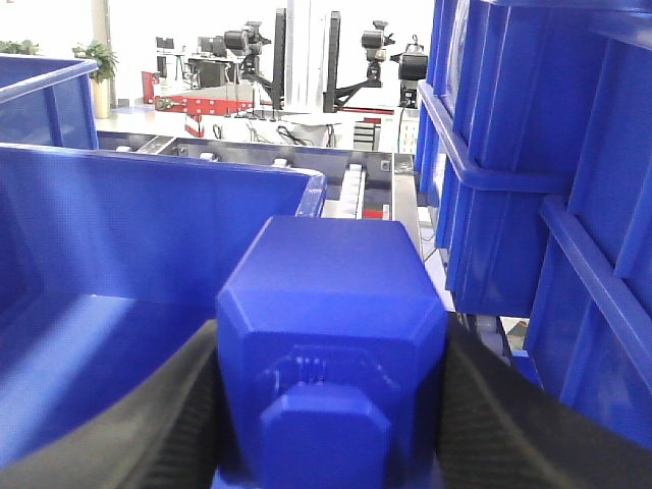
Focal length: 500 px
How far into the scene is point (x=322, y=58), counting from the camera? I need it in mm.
approximately 2259 millimetres

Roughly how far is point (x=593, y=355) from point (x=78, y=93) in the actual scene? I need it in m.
approximately 0.869 metres

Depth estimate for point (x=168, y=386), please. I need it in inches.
approximately 3.4 inches

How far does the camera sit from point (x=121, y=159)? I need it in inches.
approximately 19.7 inches

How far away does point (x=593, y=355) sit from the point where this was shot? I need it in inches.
approximately 15.4 inches

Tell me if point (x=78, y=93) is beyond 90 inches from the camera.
nope

